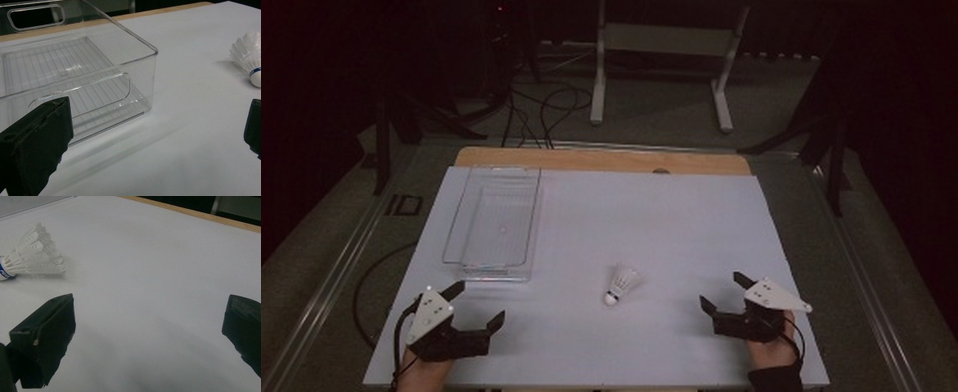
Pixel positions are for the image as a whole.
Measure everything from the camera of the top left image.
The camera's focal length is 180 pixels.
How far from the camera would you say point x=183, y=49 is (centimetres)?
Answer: 33.4 cm.
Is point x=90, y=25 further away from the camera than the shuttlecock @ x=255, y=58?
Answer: yes
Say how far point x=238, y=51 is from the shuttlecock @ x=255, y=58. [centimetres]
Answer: I get 2.9 cm.
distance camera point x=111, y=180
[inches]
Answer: I'd say 6.1 in.
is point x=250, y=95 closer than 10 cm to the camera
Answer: no
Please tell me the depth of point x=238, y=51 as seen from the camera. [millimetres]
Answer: Estimated at 268 mm.
